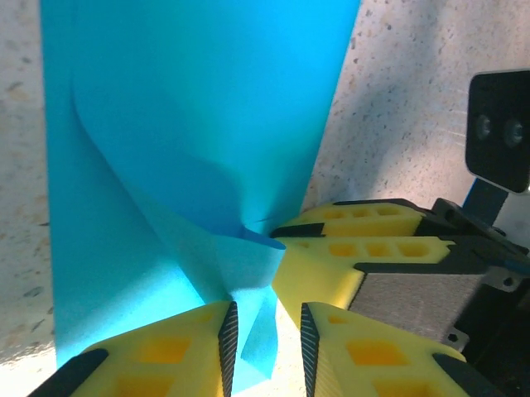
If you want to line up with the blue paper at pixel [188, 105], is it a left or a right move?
left
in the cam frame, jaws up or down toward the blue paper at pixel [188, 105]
up
